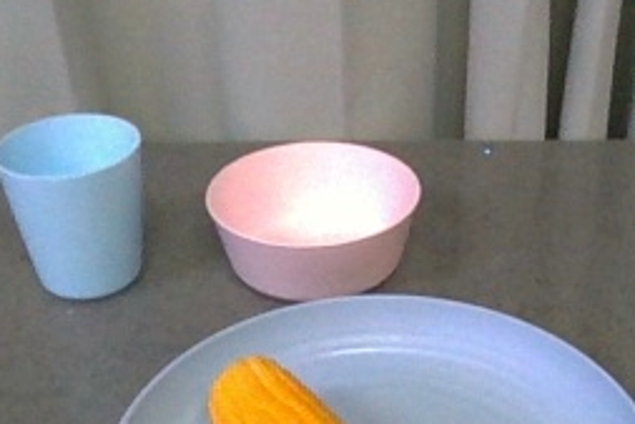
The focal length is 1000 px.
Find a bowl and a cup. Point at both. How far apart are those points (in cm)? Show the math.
Bowl: pixel (312, 217), depth ≈ 61.2 cm
Cup: pixel (74, 259), depth ≈ 53.6 cm
Gap across the image ≈ 12.7 cm
Depth gap = 61.2 − 53.6 = 7.6 cm
Total distance = √(gap across the image² + depth gap²) = √(12.7² + 7.6²) = 14.8 cm
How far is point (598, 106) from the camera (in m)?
0.709
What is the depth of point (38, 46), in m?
0.680
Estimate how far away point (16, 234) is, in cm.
61.5
